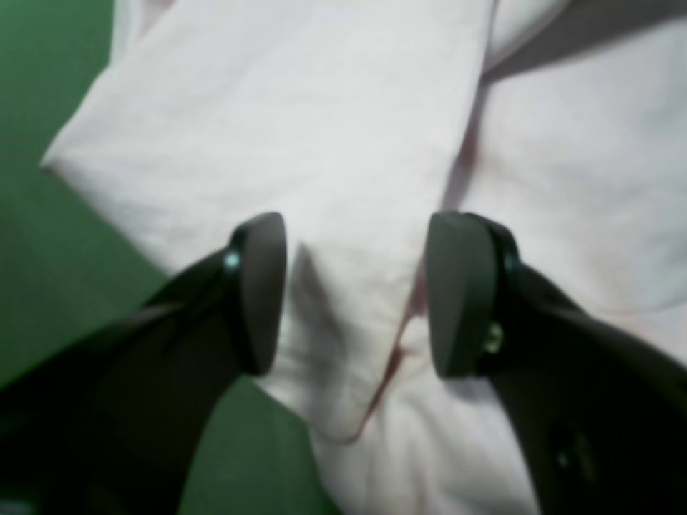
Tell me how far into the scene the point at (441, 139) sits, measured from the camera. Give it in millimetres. Approx. 135 mm.
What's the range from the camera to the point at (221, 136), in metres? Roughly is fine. Approx. 0.17 m.
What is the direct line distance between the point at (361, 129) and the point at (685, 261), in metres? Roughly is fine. Approx. 0.11 m.
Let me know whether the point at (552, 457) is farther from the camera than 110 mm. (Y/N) N.
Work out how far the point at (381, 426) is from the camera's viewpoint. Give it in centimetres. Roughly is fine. Approx. 14 cm.
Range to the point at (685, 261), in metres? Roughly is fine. Approx. 0.11 m.
